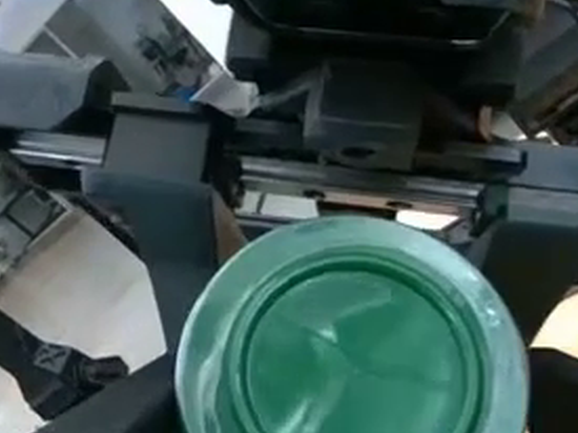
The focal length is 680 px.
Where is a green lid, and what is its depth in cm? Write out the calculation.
Pixel: (349, 387)
Edge pixels: (177, 389), (528, 389)
Apparent size = 528 − 177 = 351 px
Real size ≈ 4.2 cm
Depth = focal length × real size ÷ apparent size = 680 × 4.2 ÷ 351 = 8.1 cm
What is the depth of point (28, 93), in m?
0.142
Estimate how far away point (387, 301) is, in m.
0.083
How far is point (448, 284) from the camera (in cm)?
8.3
